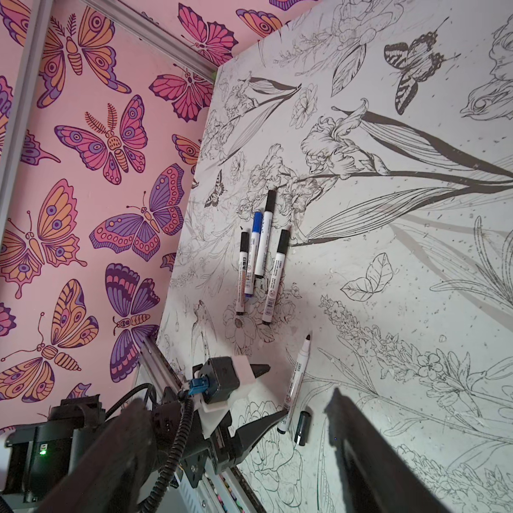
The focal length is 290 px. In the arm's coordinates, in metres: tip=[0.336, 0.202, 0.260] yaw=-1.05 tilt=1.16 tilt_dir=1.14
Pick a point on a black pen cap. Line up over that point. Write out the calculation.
Black pen cap: pixel (272, 193)
Going straight down, the gripper lands at: (480, 387)
Error right in the picture ≈ -0.206 m
Error up in the picture ≈ 0.268 m
Picture right, in the arm's axes = (cos(yaw), sin(yaw)) = (cos(-1.05), sin(-1.05)) = (0.498, -0.867)
Picture up, in the arm's axes = (-sin(yaw), cos(yaw)) = (0.867, 0.498)
Move = error right × picture right + error up × picture up = -0.206 × (0.498, -0.867) + 0.268 × (0.867, 0.498) = (0.130, 0.312) m
Goal = tip + move = (0.336, 0.202) + (0.130, 0.312) = (0.466, 0.514) m
Distance to move = √(0.130² + 0.312²) = 0.338 m
Lined up before moving (within 0.02 m)? 0.338 ≥ 0.02, so no
